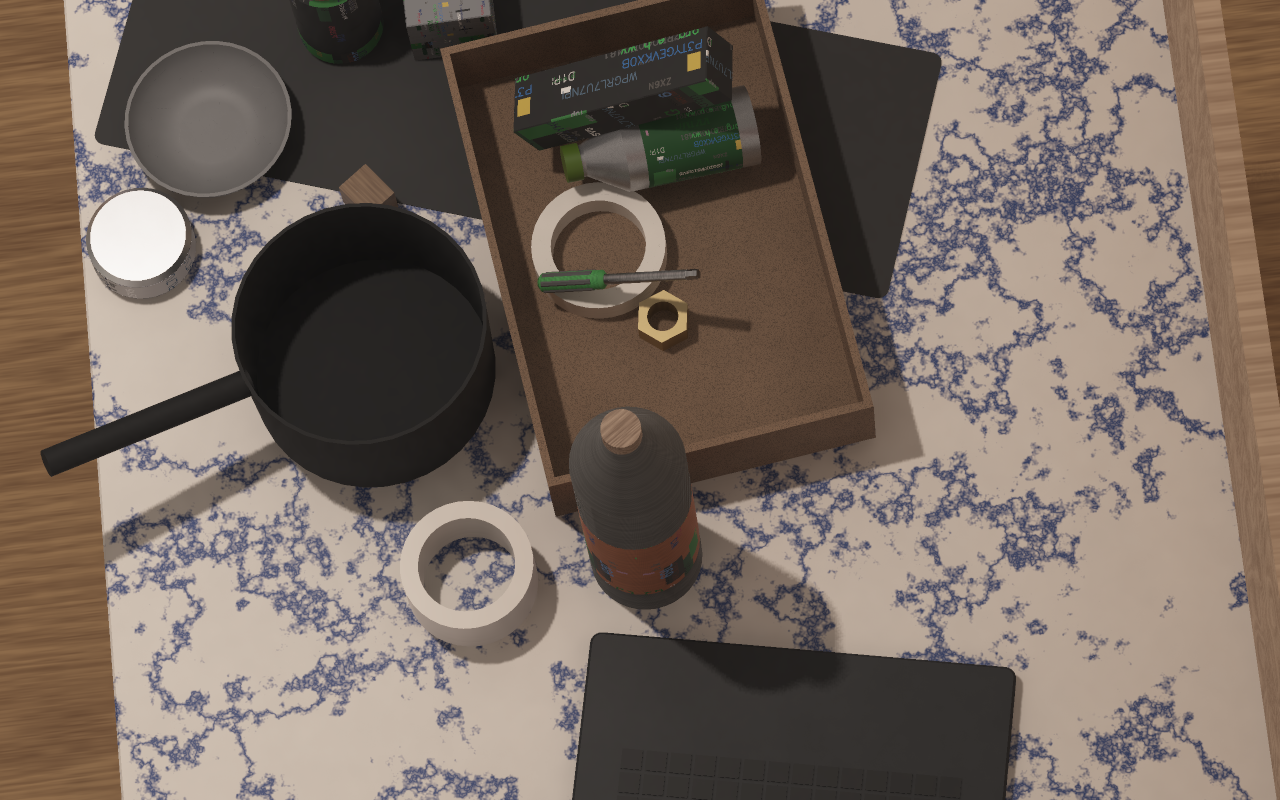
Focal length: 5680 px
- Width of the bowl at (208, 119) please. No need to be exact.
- Approximately 13 cm.
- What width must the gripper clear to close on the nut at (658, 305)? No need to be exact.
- Approximately 4 cm.
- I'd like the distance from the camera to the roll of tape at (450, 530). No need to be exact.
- Approximately 445 cm.
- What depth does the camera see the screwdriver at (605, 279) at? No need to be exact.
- Approximately 447 cm.
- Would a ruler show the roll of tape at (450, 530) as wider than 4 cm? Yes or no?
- Yes.
